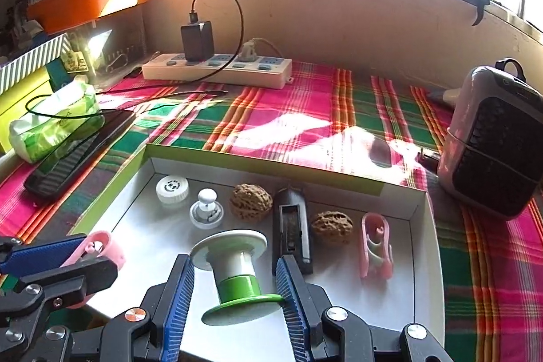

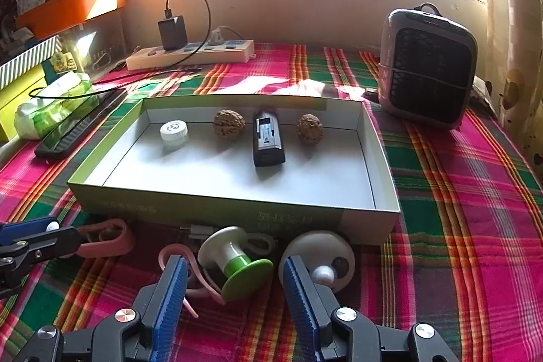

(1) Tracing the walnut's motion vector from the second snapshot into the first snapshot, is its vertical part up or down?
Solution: down
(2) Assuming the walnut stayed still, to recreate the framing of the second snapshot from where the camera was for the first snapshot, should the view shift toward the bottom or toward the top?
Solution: toward the bottom
